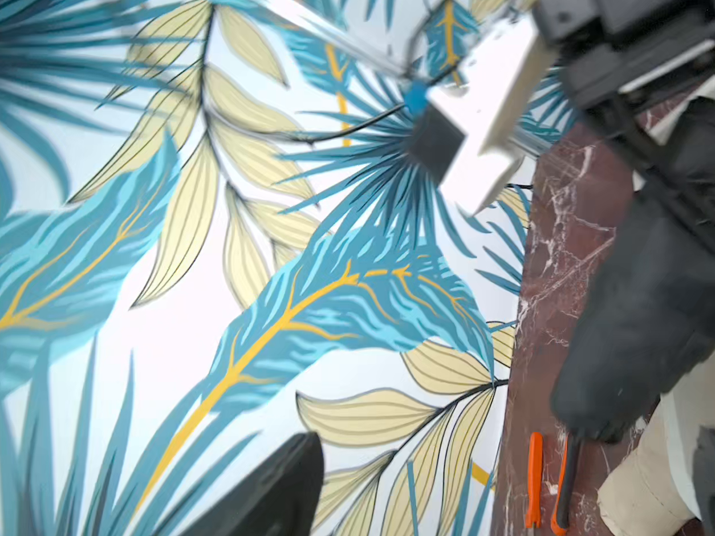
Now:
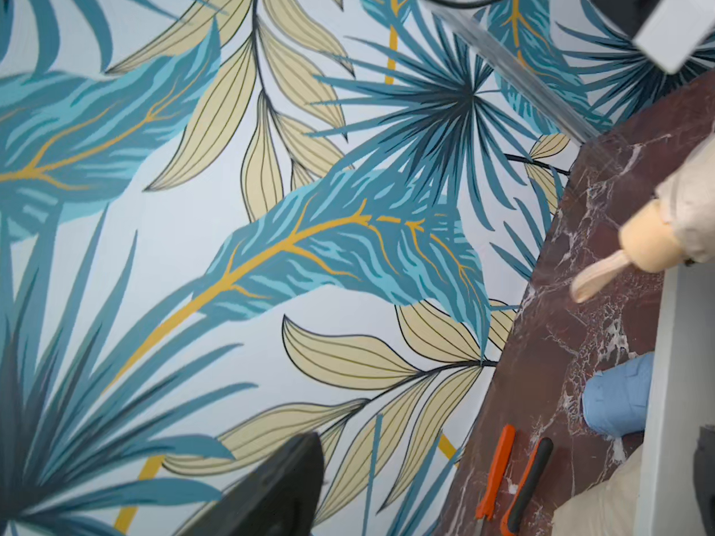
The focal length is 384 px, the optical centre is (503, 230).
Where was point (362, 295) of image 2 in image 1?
[367, 351]
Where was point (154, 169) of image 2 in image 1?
[137, 284]
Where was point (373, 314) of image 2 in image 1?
[381, 366]
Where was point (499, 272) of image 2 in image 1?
[490, 295]
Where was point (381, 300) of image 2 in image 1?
[385, 351]
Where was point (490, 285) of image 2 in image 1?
[484, 309]
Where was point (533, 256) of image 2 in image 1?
[518, 271]
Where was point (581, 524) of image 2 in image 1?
[624, 493]
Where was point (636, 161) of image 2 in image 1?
[590, 162]
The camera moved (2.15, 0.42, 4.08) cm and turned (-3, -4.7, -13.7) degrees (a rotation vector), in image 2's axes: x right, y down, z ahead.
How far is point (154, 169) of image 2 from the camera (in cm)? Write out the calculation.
In image 1: (137, 284)
Lens distortion: small
With the camera's turn undone = (137, 284) rotated by (3, 4.7, 13.7) degrees = (193, 183)
Shift in x = 193 − 154 = 39 px
Pixels from centre = 193 − 503 = -310 px
Depth = (focal length × move right − pixels from centre × move ahead) ÷ shift = (384 × 2.15 − (-310) × 4.08) ÷ 39 = (825.6 − (-1264.8)) ÷ 39 = 2090.4 ÷ 39 = 53.6 cm
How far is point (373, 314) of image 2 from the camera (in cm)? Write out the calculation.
In image 1: (381, 366)
Lens distortion: small, but non-square pixels can throw off triangulation
Depth by eye ≈ 63.4 cm
